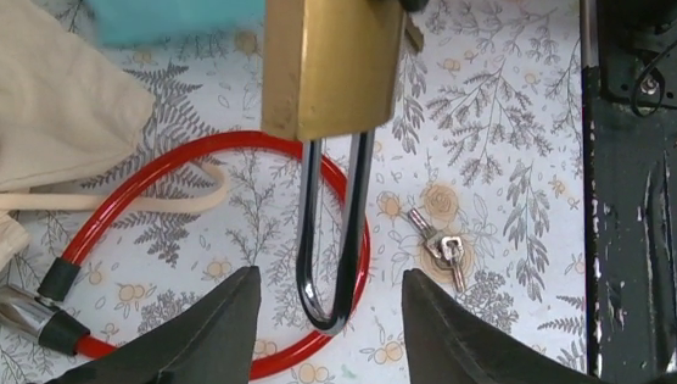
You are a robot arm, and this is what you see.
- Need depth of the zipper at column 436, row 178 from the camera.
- This photo doesn't show any zipper.
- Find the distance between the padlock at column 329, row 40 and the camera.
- 7.2 cm
